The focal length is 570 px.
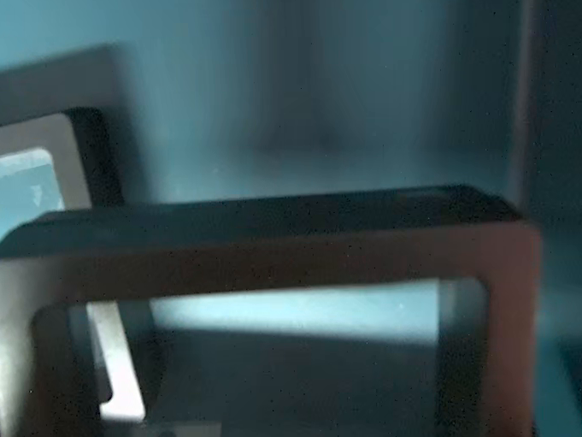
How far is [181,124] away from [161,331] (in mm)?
50

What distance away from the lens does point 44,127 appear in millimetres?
122

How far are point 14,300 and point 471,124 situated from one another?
4.35 inches

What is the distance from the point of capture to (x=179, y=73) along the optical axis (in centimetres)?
13.9

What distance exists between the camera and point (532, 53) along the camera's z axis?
0.136 metres

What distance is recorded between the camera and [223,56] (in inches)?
5.43

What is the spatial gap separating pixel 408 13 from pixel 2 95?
0.102 metres

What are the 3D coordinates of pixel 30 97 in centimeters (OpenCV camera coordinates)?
(-6.5, -2.8, 14.0)

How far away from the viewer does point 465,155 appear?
0.467 ft

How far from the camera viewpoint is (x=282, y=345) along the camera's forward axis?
0.150 m

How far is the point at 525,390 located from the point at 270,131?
0.086 meters

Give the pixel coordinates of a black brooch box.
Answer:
(263, 436)

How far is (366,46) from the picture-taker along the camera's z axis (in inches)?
5.41

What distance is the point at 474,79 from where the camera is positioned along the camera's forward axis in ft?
0.455

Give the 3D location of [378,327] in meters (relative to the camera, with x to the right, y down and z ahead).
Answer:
(0.022, 0.025, 0.149)
